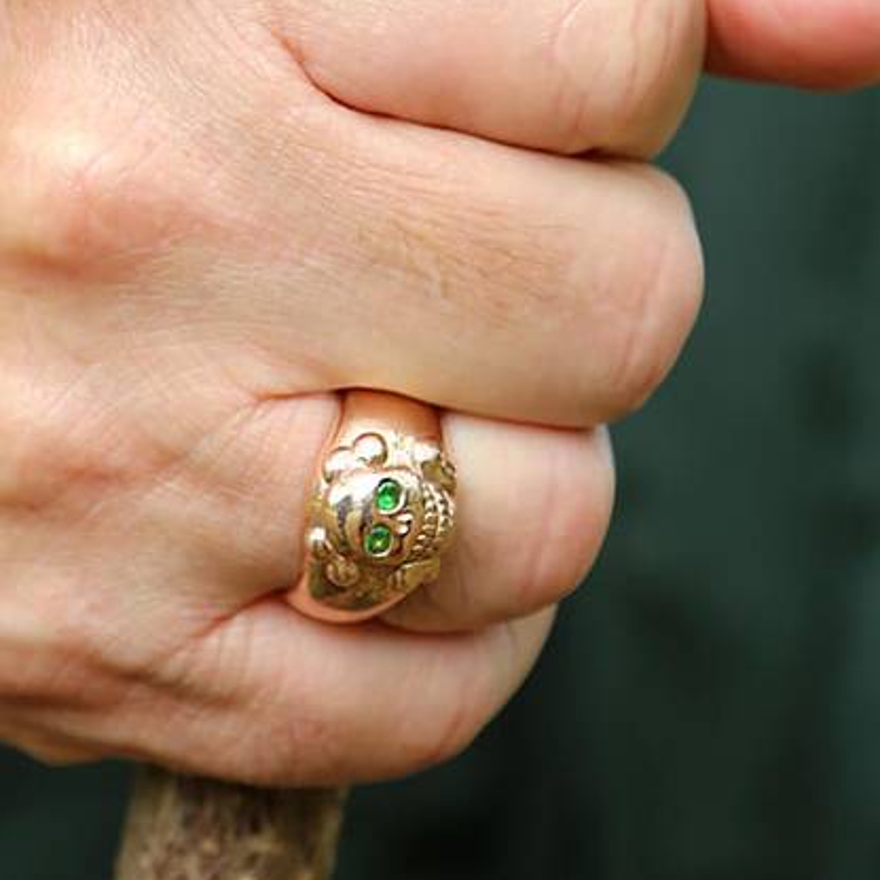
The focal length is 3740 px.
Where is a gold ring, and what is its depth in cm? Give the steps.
Location: (377, 515)
Opposite edges: (347, 616), (411, 402)
Span in the image = √((411 - 347)² + (616 - 402)²) = 223 px
Actual span ≈ 1.8 cm
Distance = focal length · actual span / span in the image = 3740 · 1.8 / 223 = 30.2 cm
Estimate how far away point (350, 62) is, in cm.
29.6
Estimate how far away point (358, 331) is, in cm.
30.1
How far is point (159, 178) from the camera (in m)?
0.298
